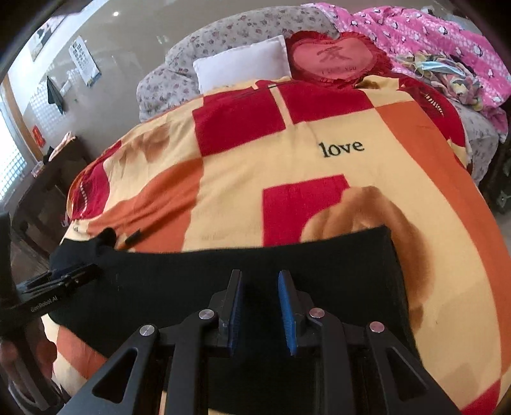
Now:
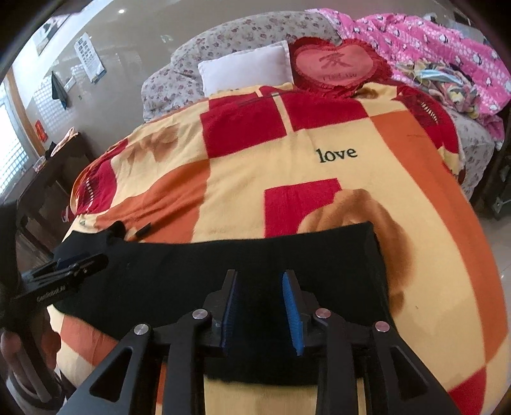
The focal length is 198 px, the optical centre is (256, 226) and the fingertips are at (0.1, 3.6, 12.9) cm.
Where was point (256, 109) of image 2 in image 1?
[252, 103]
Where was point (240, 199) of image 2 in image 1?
[236, 199]
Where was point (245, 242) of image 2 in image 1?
[241, 250]
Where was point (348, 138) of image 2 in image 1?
[354, 130]
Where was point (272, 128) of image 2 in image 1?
[270, 122]
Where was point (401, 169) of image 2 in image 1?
[412, 163]
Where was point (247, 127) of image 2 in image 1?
[243, 121]
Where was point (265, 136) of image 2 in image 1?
[263, 130]
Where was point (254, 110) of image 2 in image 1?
[250, 104]
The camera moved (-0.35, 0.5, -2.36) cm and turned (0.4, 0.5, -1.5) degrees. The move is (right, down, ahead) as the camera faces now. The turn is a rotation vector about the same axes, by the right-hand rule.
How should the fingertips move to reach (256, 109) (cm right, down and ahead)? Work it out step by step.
Same point in image 1: (252, 103)
Lens distortion: too large to triangulate
Depth by eye ~ 27.1 cm
Right of the camera ~ -0.1 cm
Down from the camera ~ -18.3 cm
Offset = (right, down, depth) - fingertips = (-0.1, -18.3, 27.1) - (0.1, 3.6, 12.9) = (-0.2, -21.9, 14.2) cm
Between the fingers? no
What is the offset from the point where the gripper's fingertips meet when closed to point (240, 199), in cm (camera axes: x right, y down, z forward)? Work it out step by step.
Same point in image 1: (236, 199)
Lens distortion: small
With the camera's turn undone = (236, 199) rotated by (-0.4, -0.5, 1.5) degrees = (235, 200)
Parallax in x = 235 - 240 = -5 px, too small to triangulate
Depth by eye ~ 22.8 cm
Right of the camera ~ -2.0 cm
Down from the camera ~ -3.2 cm
Offset = (right, down, depth) - fingertips = (-2.0, -3.2, 22.8) - (0.1, 3.6, 12.9) = (-2.1, -6.8, 9.9) cm
Between the fingers? no
